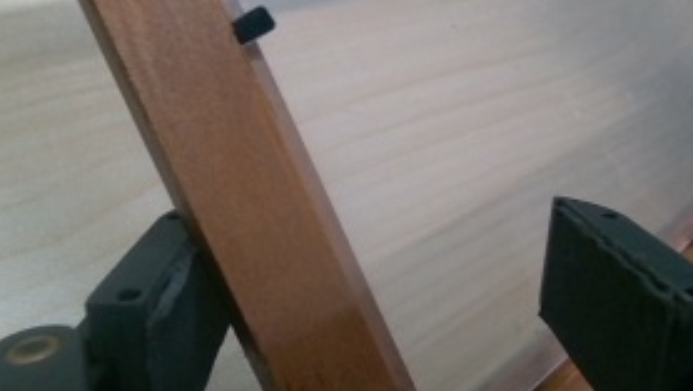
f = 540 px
(1) How far does the camera sit from the rail seen at [272, 240]? (Unit: cm)
Solution: 7.7
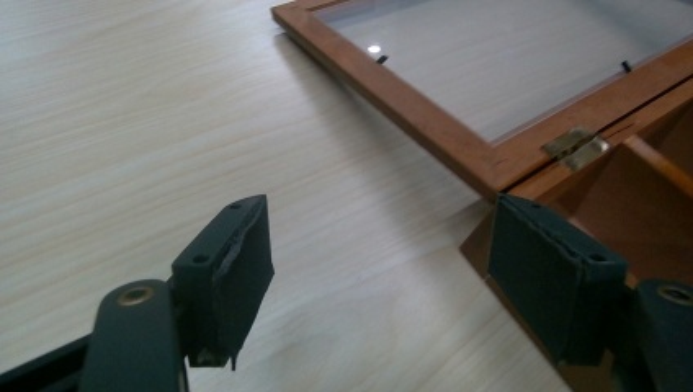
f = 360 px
(2) How far does the camera sit from the spot at pixel [608, 257]? (Unit: cm)
Solution: 6.7
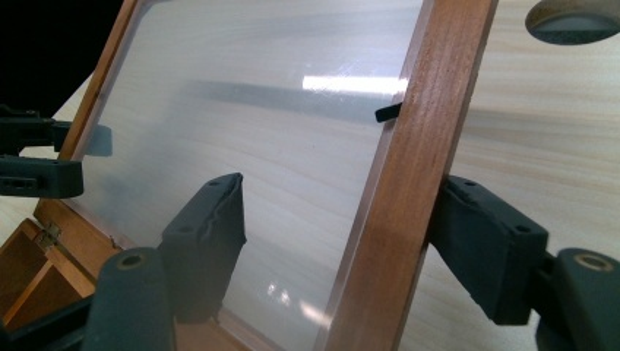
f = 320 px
(3) How far does the camera sit from the spot at pixel [559, 19]? (Unit: cm)
Solution: 18.8
